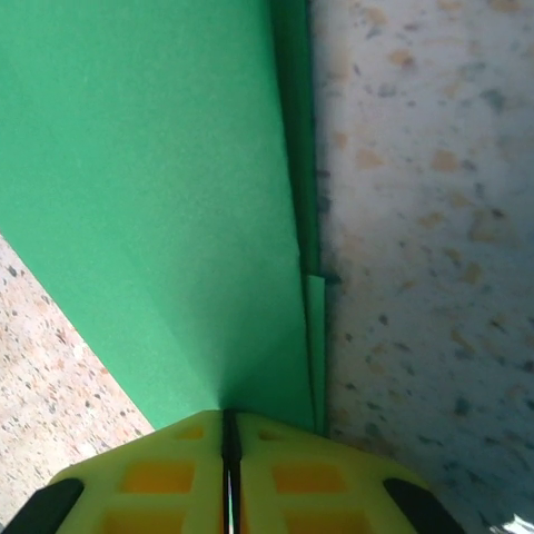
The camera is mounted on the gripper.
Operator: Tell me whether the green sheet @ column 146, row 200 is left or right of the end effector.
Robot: left
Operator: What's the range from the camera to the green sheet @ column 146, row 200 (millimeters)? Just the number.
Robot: 80
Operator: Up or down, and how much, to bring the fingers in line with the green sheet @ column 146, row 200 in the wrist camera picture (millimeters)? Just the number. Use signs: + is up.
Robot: +48
